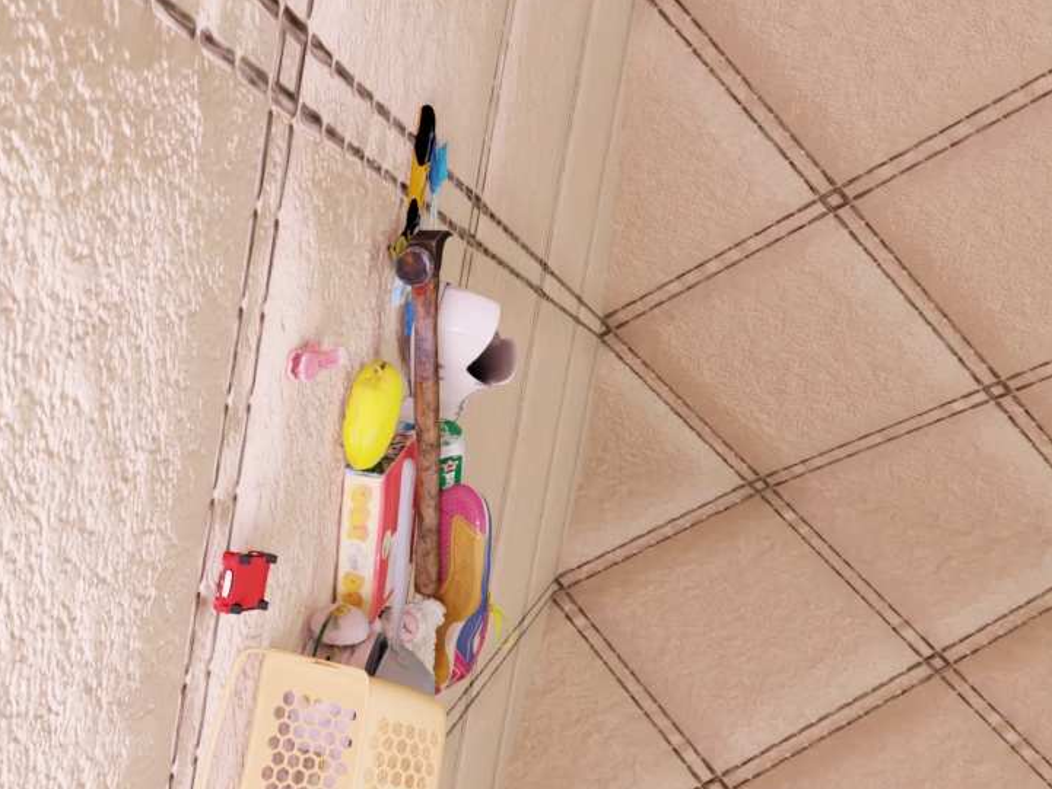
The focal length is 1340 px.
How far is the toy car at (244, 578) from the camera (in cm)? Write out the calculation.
Edges: (251, 550), (238, 615)
Real size across the view: about 4.3 cm
Apparent size = sqrt((251 - 238)^2 + (615 - 550)^2) = 66 px
Distance = focal length * real size / apparent size = 1340 * 4.3 / 66 = 87.3 cm
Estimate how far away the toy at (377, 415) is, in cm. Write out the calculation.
Edges: (384, 360), (357, 470)
Real size across the view: about 9.3 cm
Apparent size = sqrt((384 - 357)^2 + (470 - 360)^2) = 113 px
Distance = focal length * real size / apparent size = 1340 * 9.3 / 113 = 110.3 cm
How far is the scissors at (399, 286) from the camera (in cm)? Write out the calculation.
Edges: (414, 200), (400, 318)
Real size across the view: about 10.9 cm
Apparent size = sqrt((414 - 400)^2 + (318 - 200)^2) = 119 px
Distance = focal length * real size / apparent size = 1340 * 10.9 / 119 = 122.7 cm
